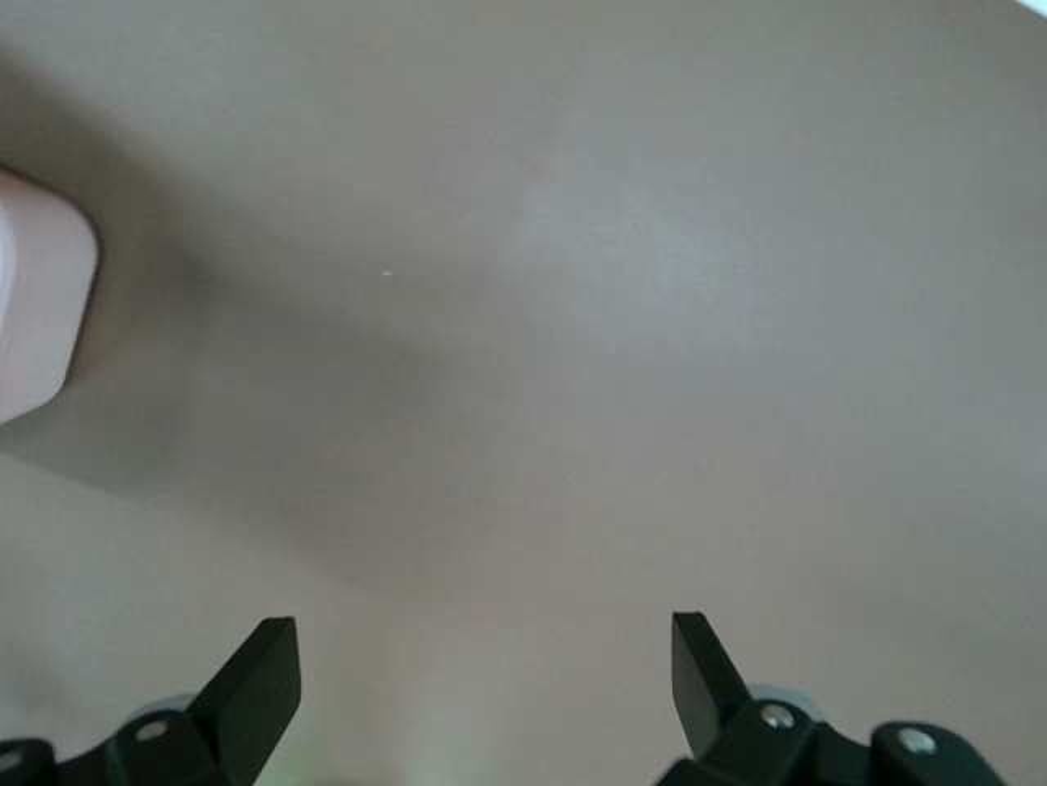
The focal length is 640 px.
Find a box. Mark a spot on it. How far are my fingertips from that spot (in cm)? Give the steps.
Where the fingertips would meet: at (485, 626), depth ≈ 16.4 cm
Box: at (33, 311), depth ≈ 47.0 cm
Forward = object depth − fingertip depth = 47.0 − 16.4 = 30.6 cm
Right of the fingertips ≈ -36.0 cm
Down from the fingertips ≈ -12.2 cm
Straight-line distance = √(forward² + right² + down²) = √(30.6² + (-36.0)² + (-12.2)²) = 48.8 cm
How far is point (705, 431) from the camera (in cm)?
58.1
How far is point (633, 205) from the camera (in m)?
0.535
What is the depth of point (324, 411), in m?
0.578
